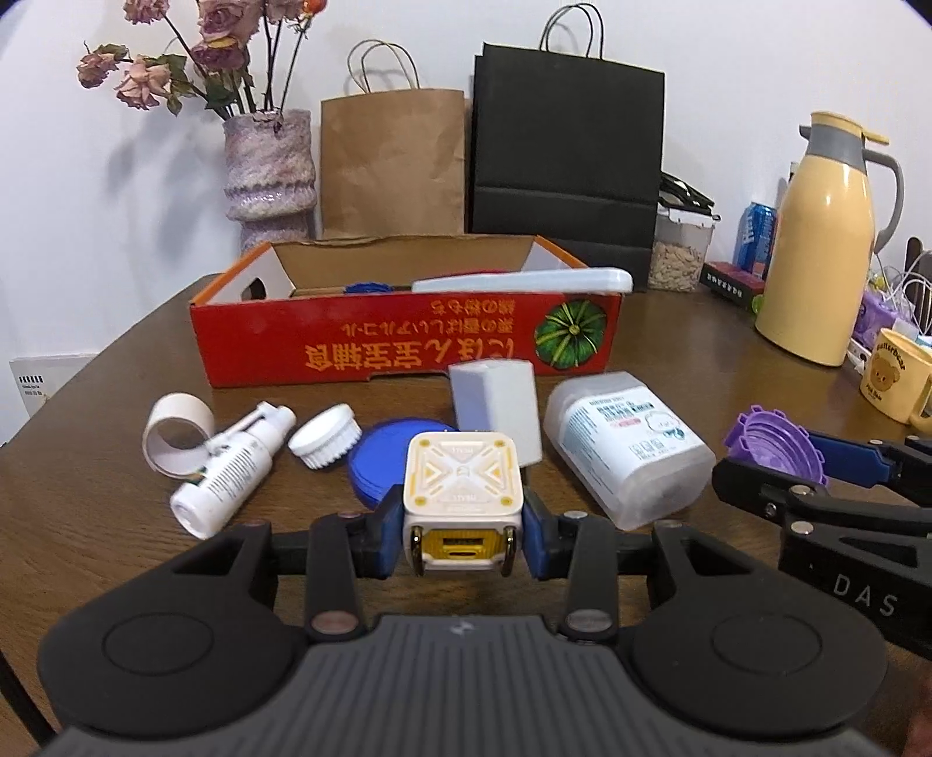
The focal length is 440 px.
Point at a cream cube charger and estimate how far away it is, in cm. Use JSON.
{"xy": [464, 495], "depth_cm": 13.5}
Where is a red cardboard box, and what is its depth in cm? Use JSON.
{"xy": [276, 319], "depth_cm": 28.3}
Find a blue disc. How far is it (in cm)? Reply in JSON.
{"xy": [380, 456], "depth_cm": 22.7}
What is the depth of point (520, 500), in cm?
13.3
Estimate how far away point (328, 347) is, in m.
0.302
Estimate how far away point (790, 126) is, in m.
0.536
